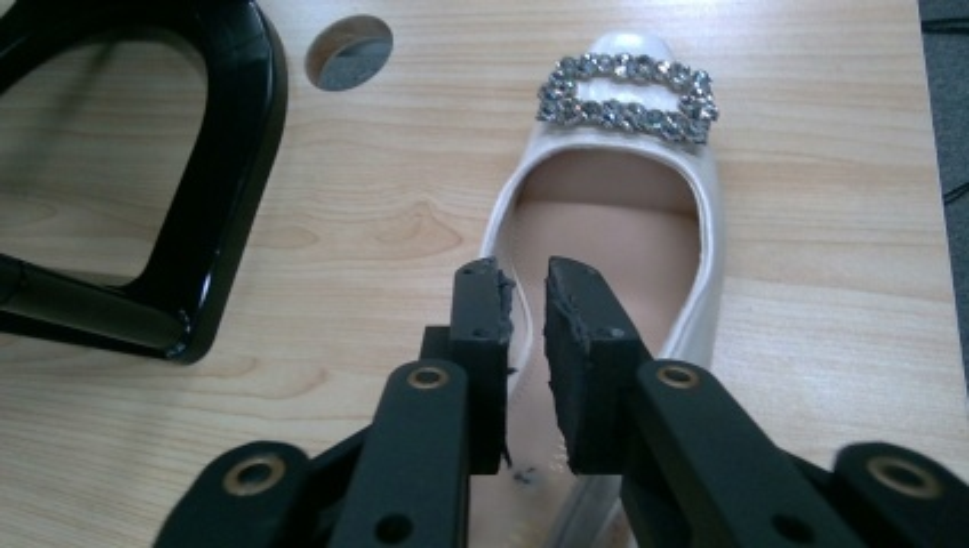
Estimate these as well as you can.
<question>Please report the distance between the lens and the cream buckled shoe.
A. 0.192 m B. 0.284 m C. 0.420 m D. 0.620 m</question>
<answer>A. 0.192 m</answer>
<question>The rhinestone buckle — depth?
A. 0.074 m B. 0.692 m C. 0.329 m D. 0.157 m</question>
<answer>D. 0.157 m</answer>
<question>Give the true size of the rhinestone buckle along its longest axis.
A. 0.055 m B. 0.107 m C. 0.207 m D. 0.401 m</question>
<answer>A. 0.055 m</answer>
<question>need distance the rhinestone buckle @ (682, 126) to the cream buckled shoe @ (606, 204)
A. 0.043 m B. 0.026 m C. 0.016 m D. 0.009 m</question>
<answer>A. 0.043 m</answer>
